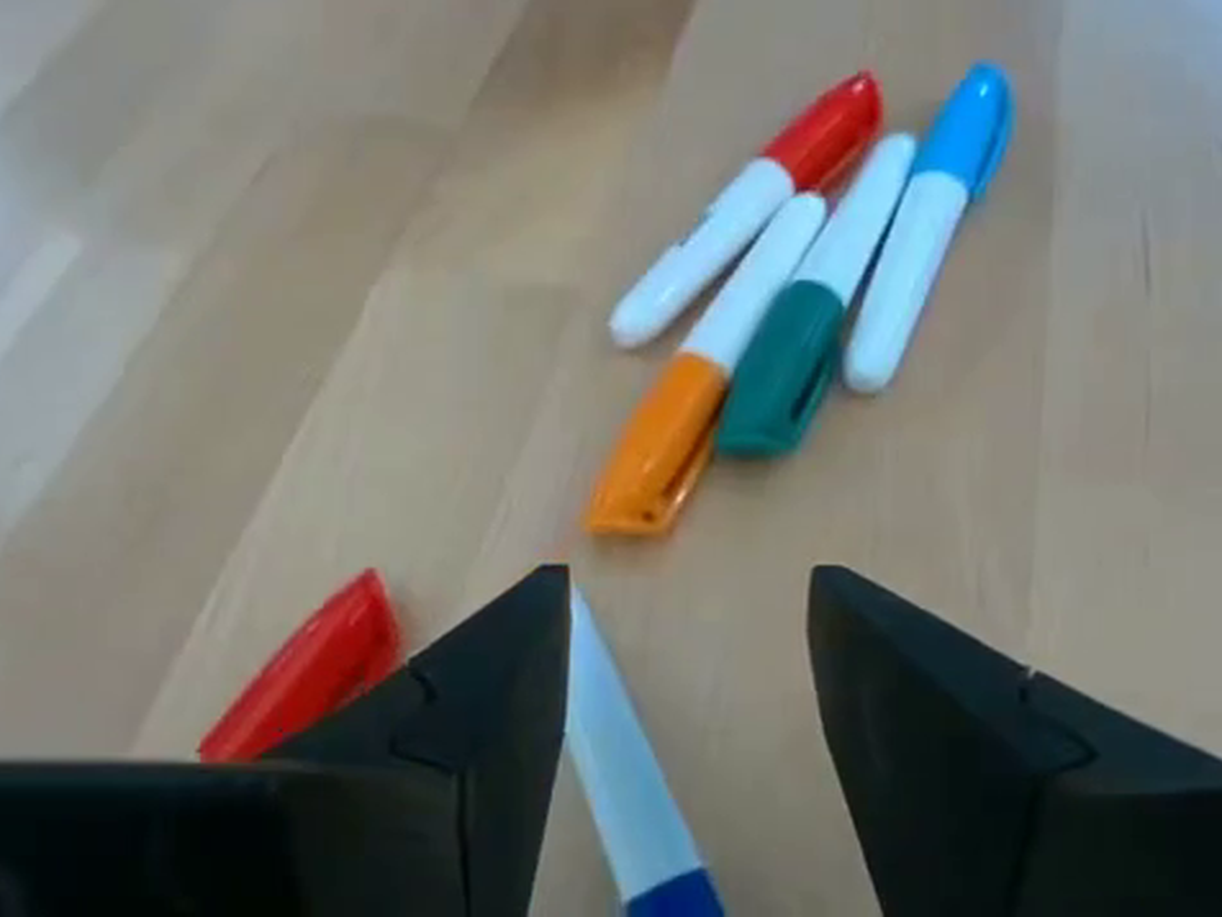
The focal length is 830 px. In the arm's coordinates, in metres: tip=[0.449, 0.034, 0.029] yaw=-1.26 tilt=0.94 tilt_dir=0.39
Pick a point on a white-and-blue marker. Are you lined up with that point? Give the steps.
White-and-blue marker: pixel (625, 761)
Where the gripper would land if lowered vertically: (701, 684)
Offset right in the image ~ -0.012 m
Offset up in the image ~ -0.014 m
Image right, in the arm's axes = (cos(yaw), sin(yaw)) = (cos(-1.26), sin(-1.26)) = (0.306, -0.952)
Image up, in the arm's axes = (-sin(yaw), cos(yaw)) = (0.952, 0.306)
Move = offset right * image right + offset up * image up = -0.012 * (0.306, -0.952) + (-0.014) * (0.952, 0.306) = (-0.017, 0.007) m
Target = tip + move = (0.449, 0.034) + (-0.017, 0.007) = (0.432, 0.041) m
Distance to move = sqrt((-0.017)**2 + 0.007**2) = 0.018 m
Lined up (within 0.02 m)? 0.018 < 0.02, so yes
